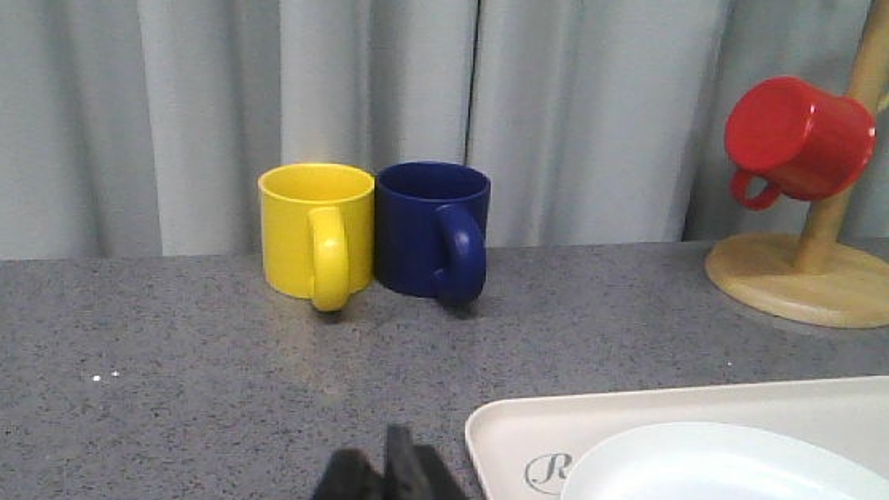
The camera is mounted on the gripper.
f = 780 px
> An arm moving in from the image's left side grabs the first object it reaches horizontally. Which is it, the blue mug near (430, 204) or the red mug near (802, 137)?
the blue mug
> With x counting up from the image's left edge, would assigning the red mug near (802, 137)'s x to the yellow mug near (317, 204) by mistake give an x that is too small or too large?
too large
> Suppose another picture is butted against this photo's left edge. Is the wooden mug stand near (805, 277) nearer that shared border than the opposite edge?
no
